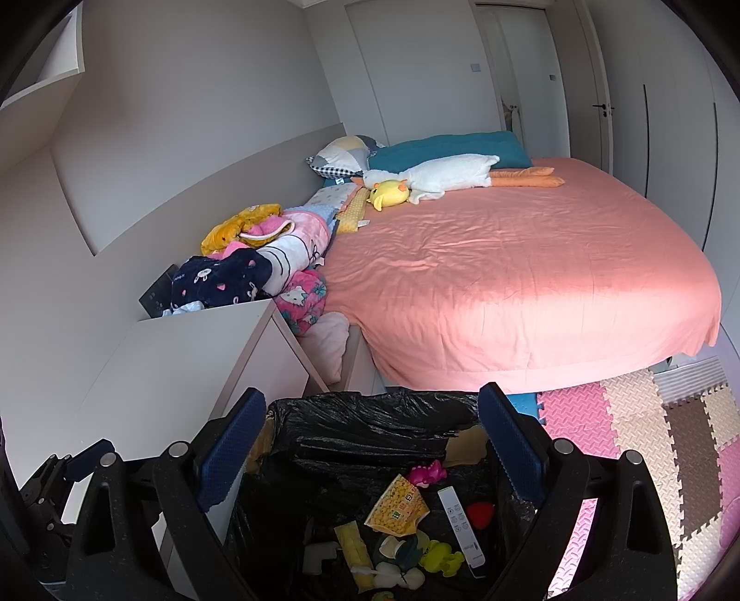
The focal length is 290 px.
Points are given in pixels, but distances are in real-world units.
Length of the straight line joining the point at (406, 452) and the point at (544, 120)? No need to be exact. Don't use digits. Four thousand one hundred forty-seven millimetres.
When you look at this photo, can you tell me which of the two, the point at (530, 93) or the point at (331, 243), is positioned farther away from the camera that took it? The point at (530, 93).
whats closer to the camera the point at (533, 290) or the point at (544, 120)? The point at (533, 290).
